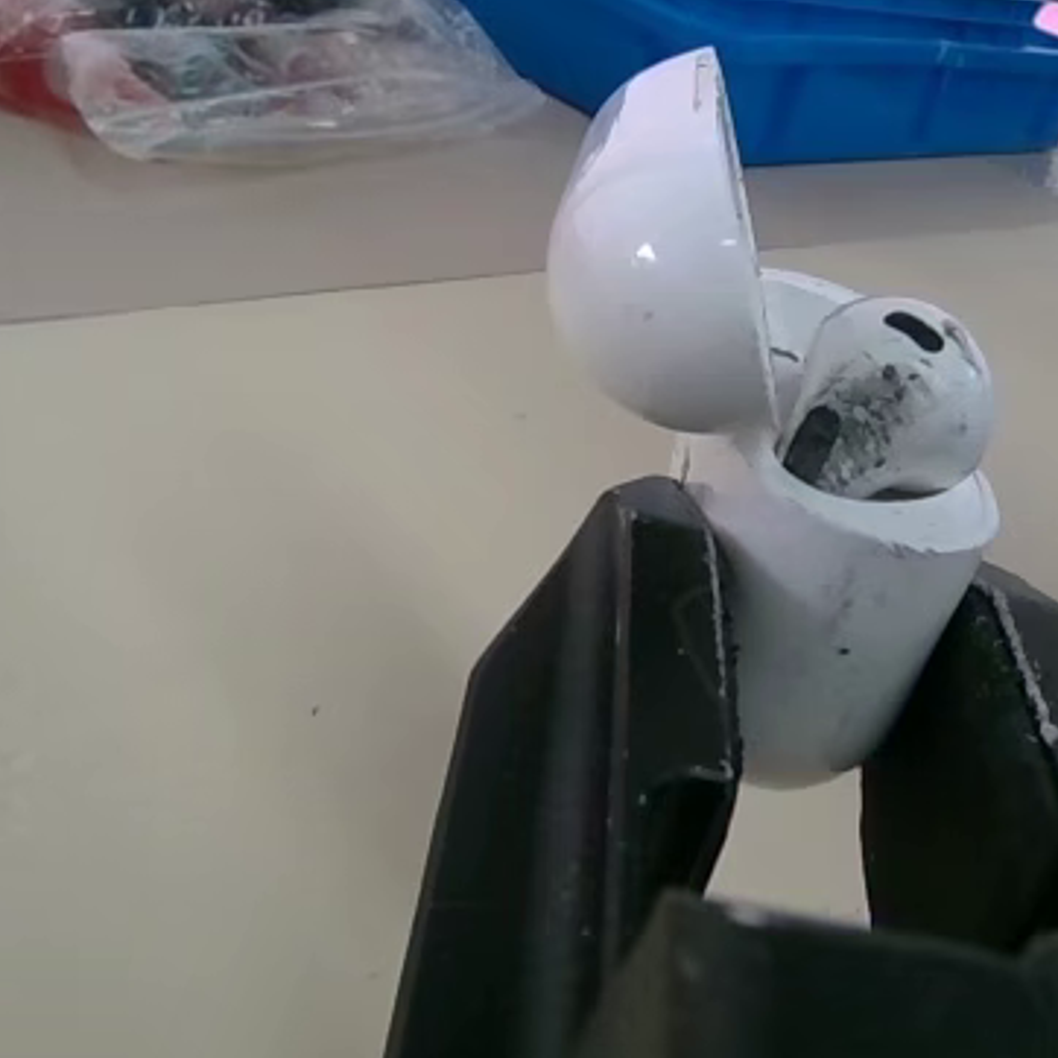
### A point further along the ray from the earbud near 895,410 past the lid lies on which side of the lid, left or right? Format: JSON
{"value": "left"}

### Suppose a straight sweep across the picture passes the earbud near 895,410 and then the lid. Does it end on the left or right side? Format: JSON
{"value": "left"}

